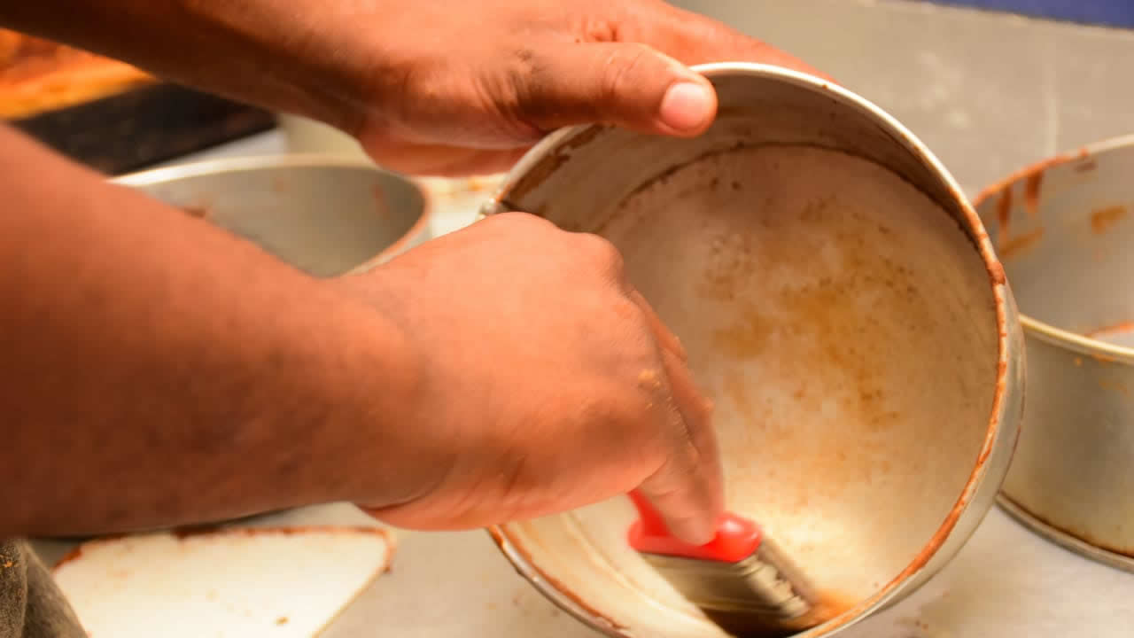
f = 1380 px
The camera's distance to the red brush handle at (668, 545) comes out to 0.440 metres.
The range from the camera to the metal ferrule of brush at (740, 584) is 0.432 metres.
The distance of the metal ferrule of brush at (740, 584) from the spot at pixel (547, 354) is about 0.132 metres.
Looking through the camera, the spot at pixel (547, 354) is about 0.341 metres away.
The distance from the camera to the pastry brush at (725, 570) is 0.431 metres.
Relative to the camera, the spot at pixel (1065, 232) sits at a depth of 0.557 metres.
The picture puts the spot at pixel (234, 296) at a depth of 0.289 metres.
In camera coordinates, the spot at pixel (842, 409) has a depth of 0.487 metres.
